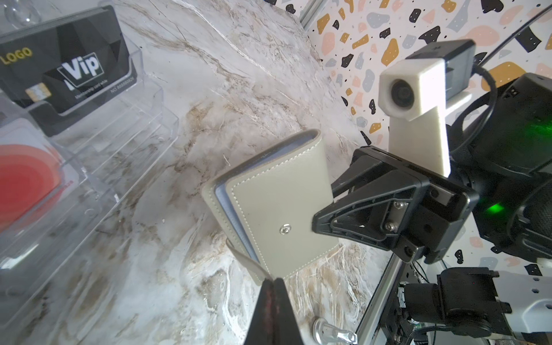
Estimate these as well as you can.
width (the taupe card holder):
7.9 cm
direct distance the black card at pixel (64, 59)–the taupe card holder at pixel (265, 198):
16.2 cm
